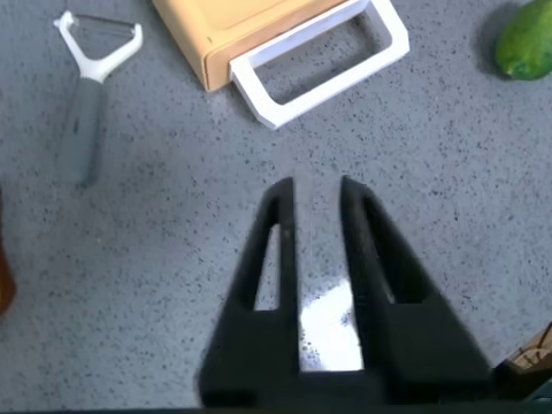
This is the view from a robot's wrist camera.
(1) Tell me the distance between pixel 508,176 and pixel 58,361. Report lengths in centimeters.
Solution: Estimated: 43.4 centimeters.
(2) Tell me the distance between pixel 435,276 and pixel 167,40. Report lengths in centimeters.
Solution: Estimated: 32.1 centimeters.
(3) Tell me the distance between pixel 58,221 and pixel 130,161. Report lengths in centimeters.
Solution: Estimated: 7.4 centimeters.
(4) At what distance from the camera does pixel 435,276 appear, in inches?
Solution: About 13.5 inches from the camera.
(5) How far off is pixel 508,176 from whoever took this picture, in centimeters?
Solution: That's 35.8 centimeters.
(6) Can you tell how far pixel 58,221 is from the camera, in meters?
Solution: Pixel 58,221 sits about 0.302 meters away.
